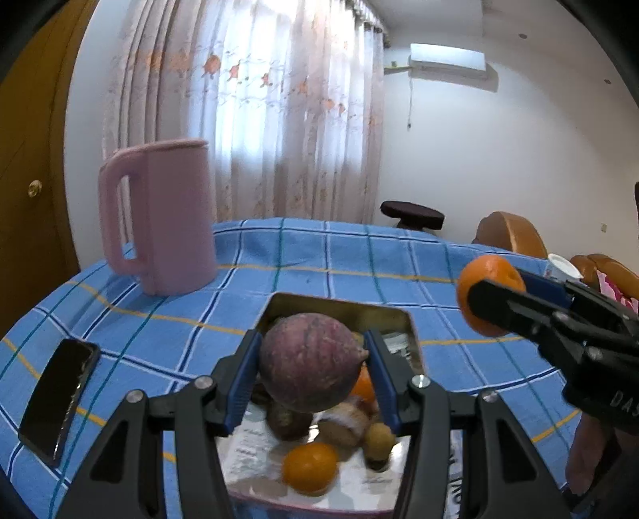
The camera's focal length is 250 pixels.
Quick one: depth of the spot at (x=462, y=302)?
Answer: Around 11.2cm.
The spot at (x=299, y=268): less than 27cm from camera? Write 1 for yes and 0 for no.
Answer: 0
Checking: how far is the spot at (x=348, y=352) from my camera right now?
Answer: Around 10.0cm.
Ranking the spot at (x=193, y=155) and the spot at (x=213, y=280) by distance from the camera, which comes out farther?
Answer: The spot at (x=213, y=280).
What's the depth of the spot at (x=383, y=266) in this frame?
Answer: Around 40.9cm.
Where along the depth axis is the spot at (x=433, y=428), counting from the camera?
Answer: Around 5.3cm.
Find the real distance, not the image one, between the spot at (x=348, y=352) and the spot at (x=299, y=268).
Answer: Around 30.3cm.
